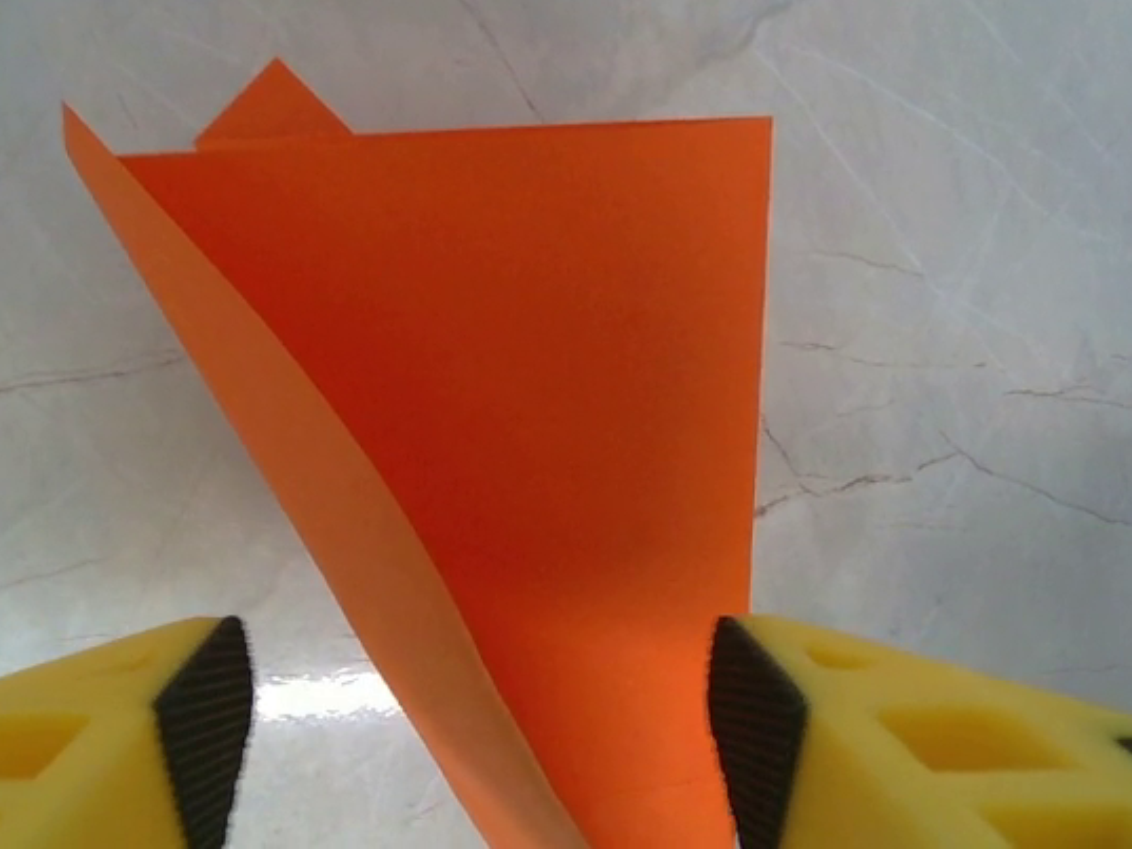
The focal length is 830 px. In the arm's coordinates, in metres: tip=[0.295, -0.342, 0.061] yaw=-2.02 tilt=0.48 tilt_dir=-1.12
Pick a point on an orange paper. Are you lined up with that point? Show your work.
Orange paper: pixel (475, 342)
Spot straight below the gripper: (402, 554)
Error right in the image ≈ 0.011 m
Error up in the image ≈ 0.033 m
Image right, in the arm's axes = (cos(yaw), sin(yaw)) = (cos(-2.02), sin(-2.02)) = (-0.434, -0.901)
Image up, in the arm's axes = (-sin(yaw), cos(yaw)) = (0.901, -0.434)
Move = error right * image right + error up * image up = 0.011 * (-0.434, -0.901) + 0.033 * (0.901, -0.434) = (0.025, -0.024) m
Goal = tip + move = (0.295, -0.342) + (0.025, -0.024) = (0.320, -0.366) m
Length of the move = sqrt(0.025^2 + (-0.024)^2) = 0.035 m
Lined up (within 0.02 m)? 0.035 >= 0.02, so no
